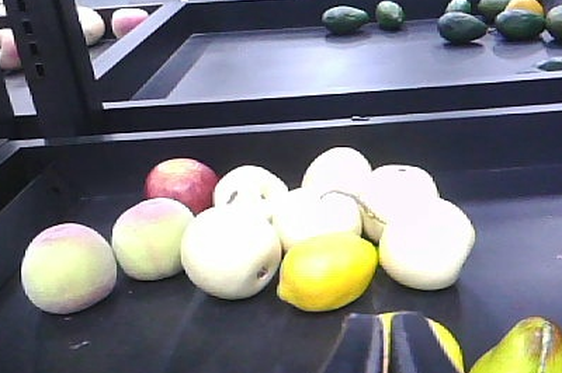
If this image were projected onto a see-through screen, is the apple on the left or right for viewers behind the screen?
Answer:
Right
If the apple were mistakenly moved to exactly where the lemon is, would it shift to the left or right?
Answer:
Right
